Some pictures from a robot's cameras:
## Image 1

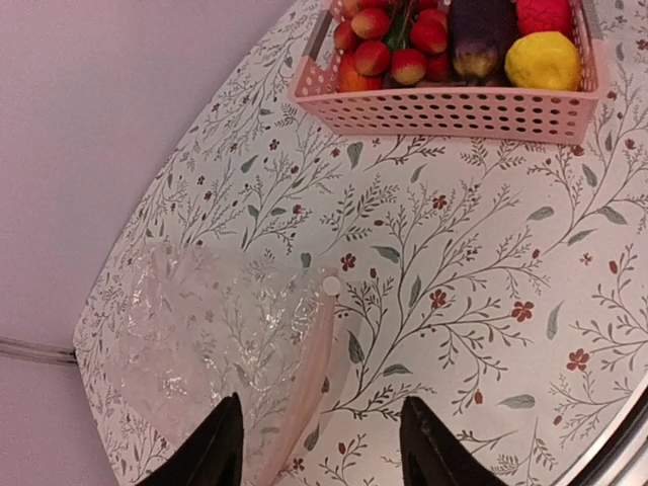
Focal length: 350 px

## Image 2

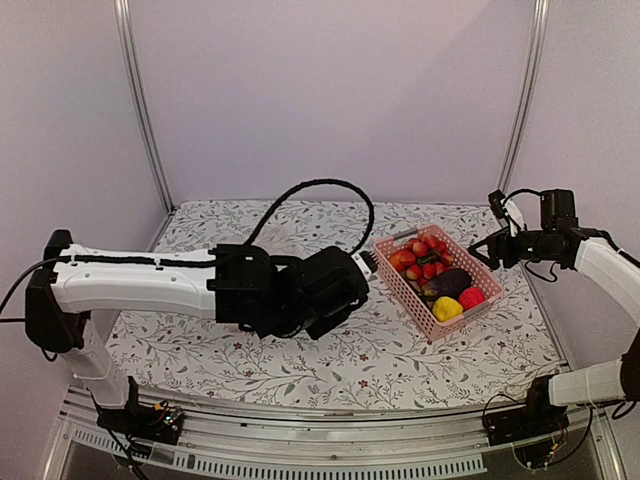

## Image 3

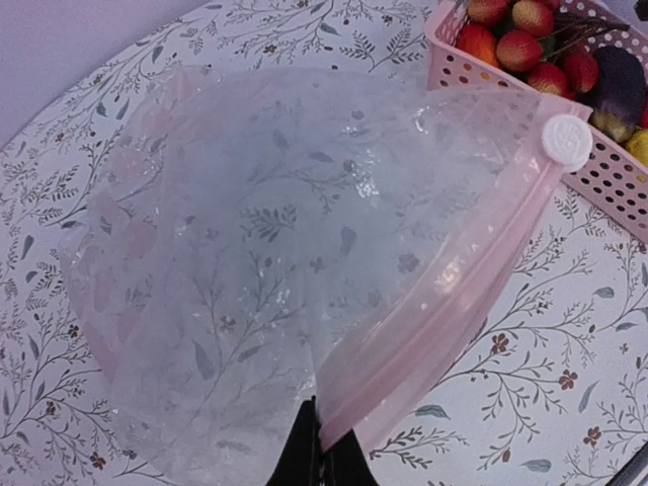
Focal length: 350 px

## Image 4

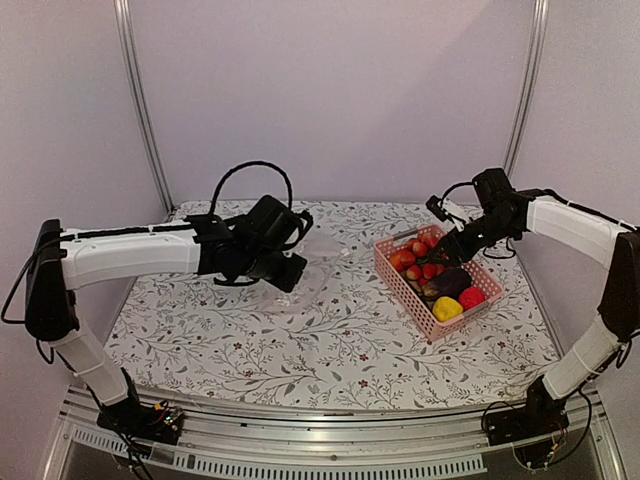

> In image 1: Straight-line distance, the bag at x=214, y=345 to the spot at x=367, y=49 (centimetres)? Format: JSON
{"value_cm": 37.6}
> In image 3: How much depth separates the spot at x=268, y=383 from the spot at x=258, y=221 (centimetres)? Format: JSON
{"value_cm": 3.7}
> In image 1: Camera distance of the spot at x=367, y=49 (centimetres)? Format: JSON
{"value_cm": 30.8}
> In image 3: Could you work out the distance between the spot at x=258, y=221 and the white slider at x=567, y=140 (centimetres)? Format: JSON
{"value_cm": 22.8}
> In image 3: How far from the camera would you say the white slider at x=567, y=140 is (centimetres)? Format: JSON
{"value_cm": 8.5}
